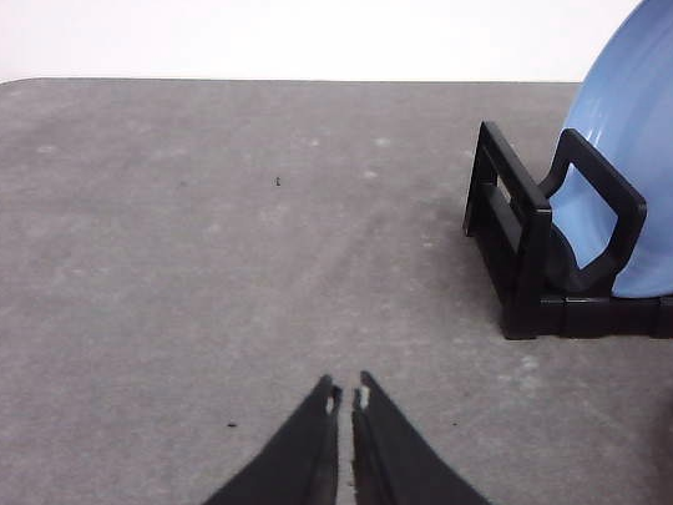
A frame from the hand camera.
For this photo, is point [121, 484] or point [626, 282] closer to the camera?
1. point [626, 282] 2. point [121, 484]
2.
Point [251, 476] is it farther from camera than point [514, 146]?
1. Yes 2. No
2.
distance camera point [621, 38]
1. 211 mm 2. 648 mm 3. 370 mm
3.
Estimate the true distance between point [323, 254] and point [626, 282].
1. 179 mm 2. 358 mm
1.
